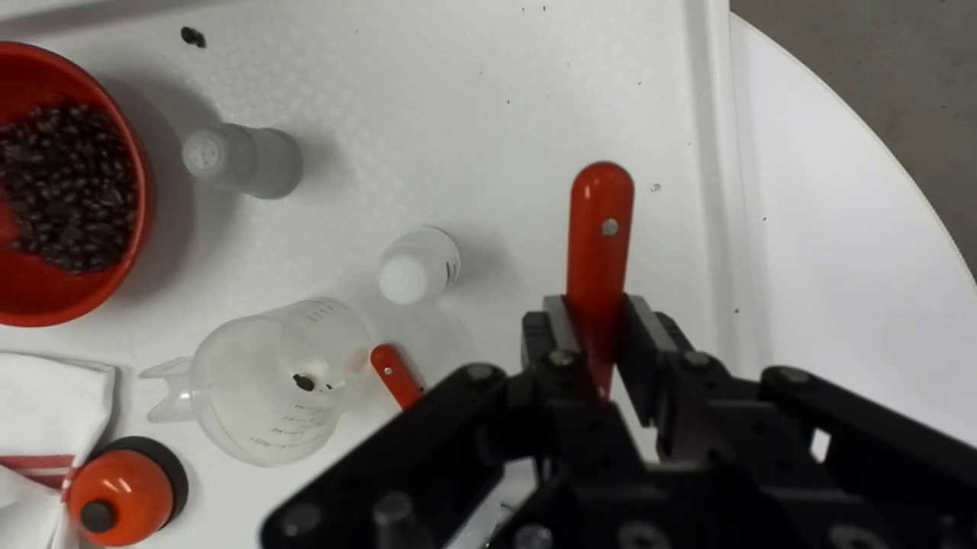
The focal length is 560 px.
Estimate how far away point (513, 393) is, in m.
0.124
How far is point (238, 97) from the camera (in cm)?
35.6
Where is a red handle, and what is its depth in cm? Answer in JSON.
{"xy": [601, 195], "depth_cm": 14.8}
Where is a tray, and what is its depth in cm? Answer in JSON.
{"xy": [449, 104], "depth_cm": 34.7}
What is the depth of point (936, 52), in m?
1.025
